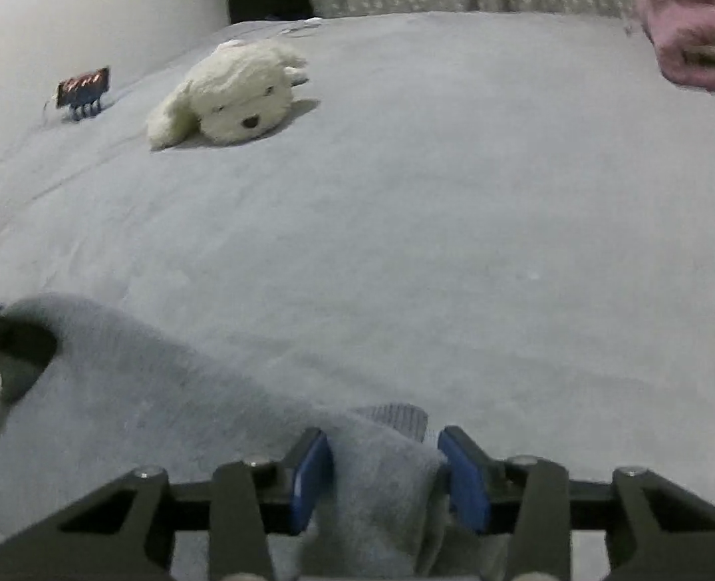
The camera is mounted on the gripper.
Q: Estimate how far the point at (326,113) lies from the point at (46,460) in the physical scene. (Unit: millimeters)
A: I get 555 mm.
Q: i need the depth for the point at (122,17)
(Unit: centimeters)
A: Close to 170.7 cm.
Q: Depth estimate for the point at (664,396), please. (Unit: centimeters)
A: About 20.5 cm.
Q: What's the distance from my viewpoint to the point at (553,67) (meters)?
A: The depth is 0.680 m.
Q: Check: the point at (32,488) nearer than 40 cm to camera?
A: Yes
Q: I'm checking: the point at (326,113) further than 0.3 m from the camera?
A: Yes
